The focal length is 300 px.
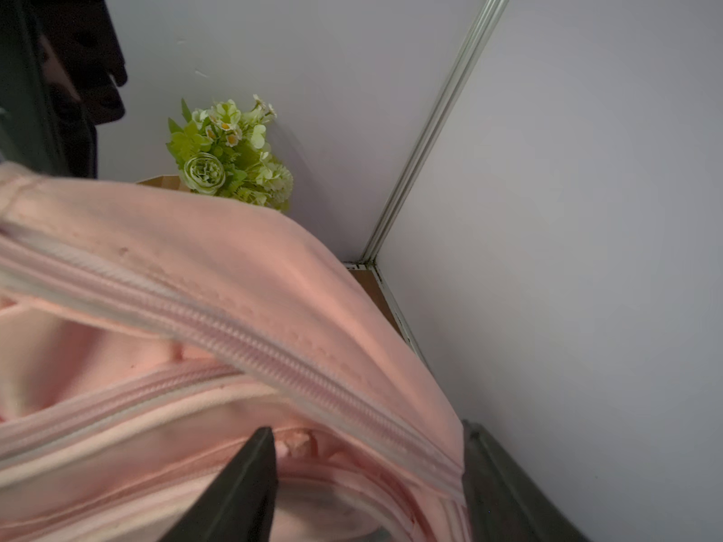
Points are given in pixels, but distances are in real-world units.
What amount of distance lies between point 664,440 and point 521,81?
452 mm

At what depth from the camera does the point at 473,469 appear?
3.11 inches

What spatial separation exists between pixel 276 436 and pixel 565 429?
448mm

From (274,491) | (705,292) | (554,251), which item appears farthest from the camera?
(554,251)

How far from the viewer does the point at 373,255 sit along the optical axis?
802mm

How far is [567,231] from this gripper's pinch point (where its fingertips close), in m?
0.427

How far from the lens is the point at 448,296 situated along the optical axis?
0.574 metres

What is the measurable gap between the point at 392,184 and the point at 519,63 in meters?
0.298

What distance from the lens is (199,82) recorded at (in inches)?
17.65

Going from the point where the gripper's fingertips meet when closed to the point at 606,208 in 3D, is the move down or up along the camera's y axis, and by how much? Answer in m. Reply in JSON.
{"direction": "up", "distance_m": 0.119}

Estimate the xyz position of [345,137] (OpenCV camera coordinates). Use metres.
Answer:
(-0.034, -0.240, 0.588)

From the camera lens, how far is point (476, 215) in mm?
528

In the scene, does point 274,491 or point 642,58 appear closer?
point 274,491

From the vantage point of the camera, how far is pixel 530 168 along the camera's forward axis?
448 millimetres

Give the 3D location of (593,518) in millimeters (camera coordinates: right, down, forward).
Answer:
(278, 279, 383)

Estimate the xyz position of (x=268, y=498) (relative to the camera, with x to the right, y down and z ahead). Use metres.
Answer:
(-0.027, 0.060, 0.084)

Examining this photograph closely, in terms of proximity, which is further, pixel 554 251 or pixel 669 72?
pixel 554 251

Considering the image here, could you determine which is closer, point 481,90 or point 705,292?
point 705,292

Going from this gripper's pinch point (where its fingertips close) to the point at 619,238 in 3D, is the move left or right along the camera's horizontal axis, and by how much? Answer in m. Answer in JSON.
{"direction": "right", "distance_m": 0.298}

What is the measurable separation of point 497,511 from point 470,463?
0.017m

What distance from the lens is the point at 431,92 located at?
0.576 meters

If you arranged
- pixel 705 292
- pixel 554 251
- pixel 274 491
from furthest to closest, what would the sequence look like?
pixel 554 251 > pixel 705 292 > pixel 274 491

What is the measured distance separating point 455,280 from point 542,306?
150 mm

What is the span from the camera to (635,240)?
13.92 inches

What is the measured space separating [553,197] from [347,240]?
449 millimetres

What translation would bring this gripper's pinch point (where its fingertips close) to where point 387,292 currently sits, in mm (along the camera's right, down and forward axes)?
(67, 0, 659)

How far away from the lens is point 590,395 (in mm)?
393
